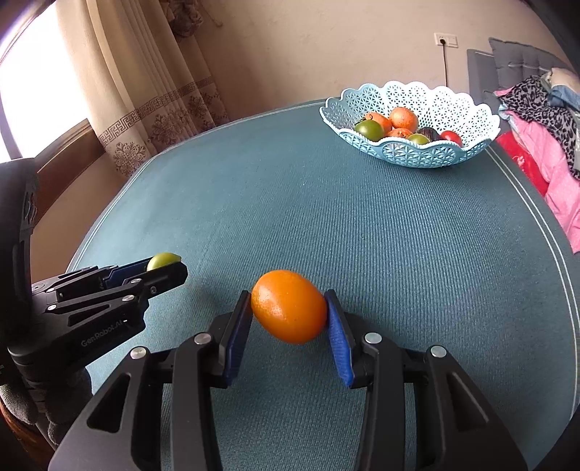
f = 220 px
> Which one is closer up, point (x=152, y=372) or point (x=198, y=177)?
point (x=152, y=372)
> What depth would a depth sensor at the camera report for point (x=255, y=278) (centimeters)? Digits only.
18
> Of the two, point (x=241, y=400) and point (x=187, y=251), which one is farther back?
point (x=187, y=251)
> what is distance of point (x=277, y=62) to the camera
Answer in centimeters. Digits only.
105
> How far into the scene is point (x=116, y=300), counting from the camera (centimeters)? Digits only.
9
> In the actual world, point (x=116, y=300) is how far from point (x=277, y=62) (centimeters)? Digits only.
147
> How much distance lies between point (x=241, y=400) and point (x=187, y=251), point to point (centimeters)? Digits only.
16
